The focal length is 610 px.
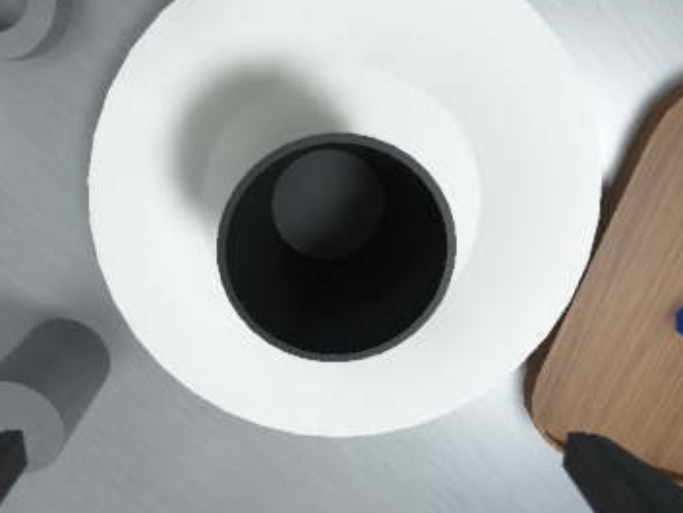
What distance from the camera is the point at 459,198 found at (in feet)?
0.915

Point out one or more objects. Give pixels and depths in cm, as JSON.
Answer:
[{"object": "cylinder", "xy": [39, 390], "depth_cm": 23.3}, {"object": "plate", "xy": [362, 70], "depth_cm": 26.0}, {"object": "cup", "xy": [335, 246], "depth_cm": 27.8}]

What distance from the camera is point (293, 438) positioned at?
316mm

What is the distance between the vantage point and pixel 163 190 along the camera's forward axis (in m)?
0.264

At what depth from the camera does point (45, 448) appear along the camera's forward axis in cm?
23.9

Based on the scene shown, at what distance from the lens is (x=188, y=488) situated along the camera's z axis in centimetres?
32.2
